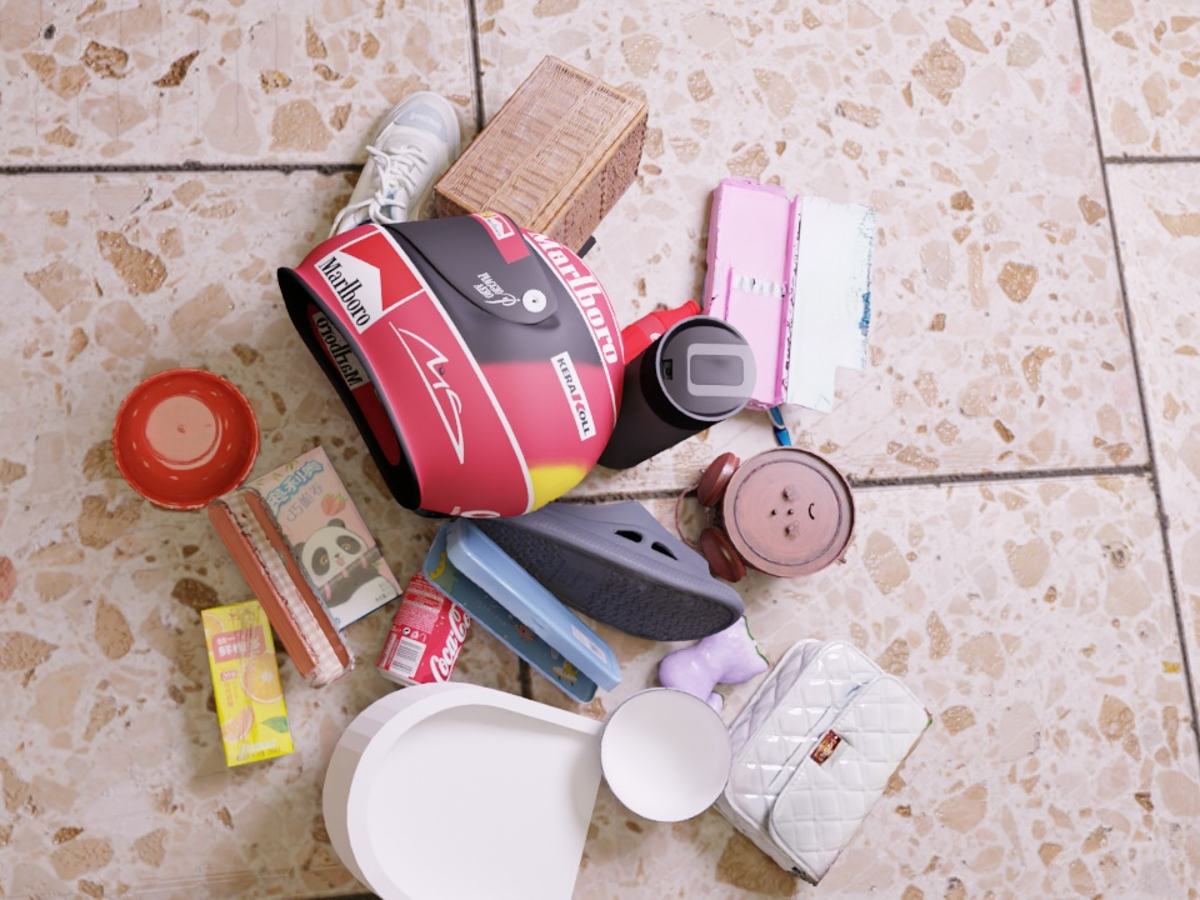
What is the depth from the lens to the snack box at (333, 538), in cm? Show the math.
Opposite edges: (282, 465), (368, 614)
Actual span parallel to the image plane ~ 15.3 cm
Apparent span = sqrt((368 - 282)**2 + (614 - 465)**2) = 172 px
Focal length ~ 1150 px
Distance from the camera = focal length * actual span / apparent span = 1150 * 15.3 / 172 = 102.3 cm
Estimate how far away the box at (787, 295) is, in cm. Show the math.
Opposite edges: (770, 185), (770, 407)
Actual span parallel to the image plane ~ 21.5 cm
Apparent span = 407 - 185 = 222 px
Distance from the camera = focal length * actual span / apparent span = 1150 * 21.5 / 222 = 111.4 cm
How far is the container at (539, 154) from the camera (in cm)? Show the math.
Opposite edges: (562, 60), (442, 217)
Actual span parallel to the image plane ~ 18.1 cm
Apparent span = sqrt((562 - 442)**2 + (217 - 60)**2) = 198 px
Distance from the camera = focal length * actual span / apparent span = 1150 * 18.1 / 198 = 105.1 cm
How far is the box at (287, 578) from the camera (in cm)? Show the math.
Opposite edges: (227, 493), (334, 679)
Actual span parallel to the image plane ~ 18.3 cm
Apparent span = sqrt((334 - 227)**2 + (679 - 493)**2) = 215 px
Distance from the camera = focal length * actual span / apparent span = 1150 * 18.3 / 215 = 97.9 cm
